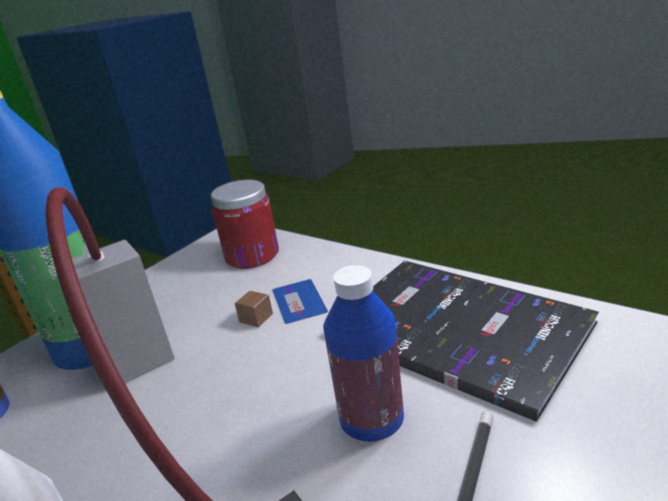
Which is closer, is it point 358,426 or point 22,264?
point 358,426

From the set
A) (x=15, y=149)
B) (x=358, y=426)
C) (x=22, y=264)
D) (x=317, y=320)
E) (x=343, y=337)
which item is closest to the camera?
(x=343, y=337)

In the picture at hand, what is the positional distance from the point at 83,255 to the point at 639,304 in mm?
1968

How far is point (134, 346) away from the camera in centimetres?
57.5

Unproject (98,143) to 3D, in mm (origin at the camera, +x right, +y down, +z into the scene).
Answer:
(-1166, -532, 2695)

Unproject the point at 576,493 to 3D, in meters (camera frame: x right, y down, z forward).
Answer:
(0.180, 0.180, 0.403)

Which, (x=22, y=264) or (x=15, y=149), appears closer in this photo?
(x=15, y=149)

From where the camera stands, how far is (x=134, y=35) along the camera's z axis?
7.967ft

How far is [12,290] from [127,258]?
1425 millimetres

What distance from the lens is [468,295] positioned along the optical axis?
0.621 meters

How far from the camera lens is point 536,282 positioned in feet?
7.131

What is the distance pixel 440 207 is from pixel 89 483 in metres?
2.598

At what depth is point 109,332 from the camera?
1.819 feet

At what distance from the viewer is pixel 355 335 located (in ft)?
1.383

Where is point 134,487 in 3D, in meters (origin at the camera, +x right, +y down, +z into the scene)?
(-0.170, 0.201, 0.461)

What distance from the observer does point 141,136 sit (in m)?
2.552

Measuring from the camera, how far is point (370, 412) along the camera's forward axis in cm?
45.4

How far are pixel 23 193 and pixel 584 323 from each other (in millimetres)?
567

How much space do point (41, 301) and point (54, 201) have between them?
0.269 m

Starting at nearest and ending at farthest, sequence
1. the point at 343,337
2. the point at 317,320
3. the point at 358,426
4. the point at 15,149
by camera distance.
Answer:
the point at 343,337 < the point at 358,426 < the point at 15,149 < the point at 317,320

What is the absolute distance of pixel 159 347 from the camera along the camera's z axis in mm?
592

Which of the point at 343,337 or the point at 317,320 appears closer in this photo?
the point at 343,337

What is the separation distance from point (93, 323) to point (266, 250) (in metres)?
0.470
